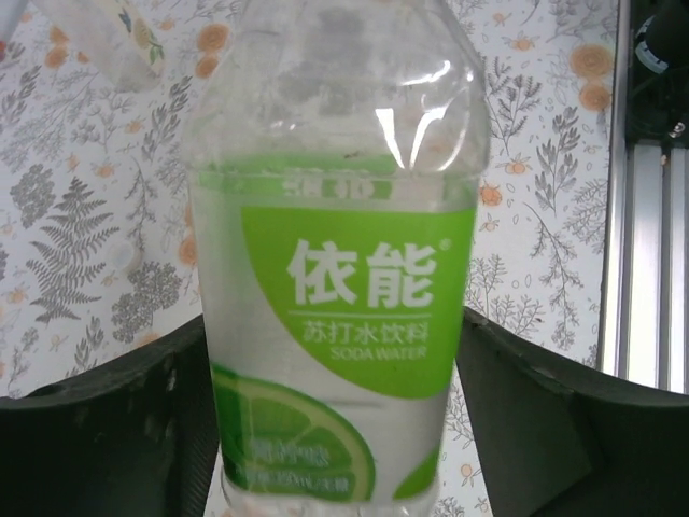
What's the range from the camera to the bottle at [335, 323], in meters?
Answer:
0.07 meters from the camera.
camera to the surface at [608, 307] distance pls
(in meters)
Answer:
That's 0.35 meters.
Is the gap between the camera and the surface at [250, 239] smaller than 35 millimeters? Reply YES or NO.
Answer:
NO.
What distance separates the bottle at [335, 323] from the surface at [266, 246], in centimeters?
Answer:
approx 2 centimeters
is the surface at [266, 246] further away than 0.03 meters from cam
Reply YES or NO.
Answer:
YES.
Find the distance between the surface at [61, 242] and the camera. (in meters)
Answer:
About 0.44 meters from the camera.
